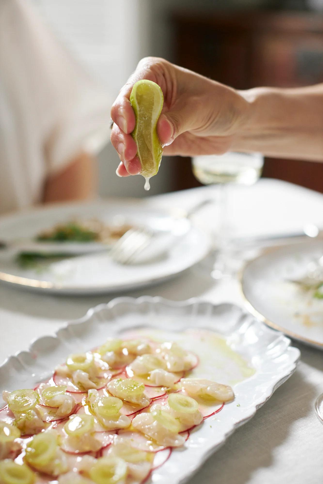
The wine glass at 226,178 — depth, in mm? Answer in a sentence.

The wine glass at 226,178 lies at roughly 854 millimeters from the camera.

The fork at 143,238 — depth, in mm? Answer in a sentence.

The fork at 143,238 lies at roughly 862 millimeters from the camera.

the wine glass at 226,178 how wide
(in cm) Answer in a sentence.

The width across the wine glass at 226,178 works out to 6.5 centimeters.

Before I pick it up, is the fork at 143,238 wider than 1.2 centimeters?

Yes.

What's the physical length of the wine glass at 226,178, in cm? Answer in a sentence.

The estimated length of the wine glass at 226,178 is 15.2 centimeters.

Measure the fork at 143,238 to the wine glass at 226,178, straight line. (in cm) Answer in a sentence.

Measured point to point, the fork at 143,238 and the wine glass at 226,178 are 11.9 centimeters apart.

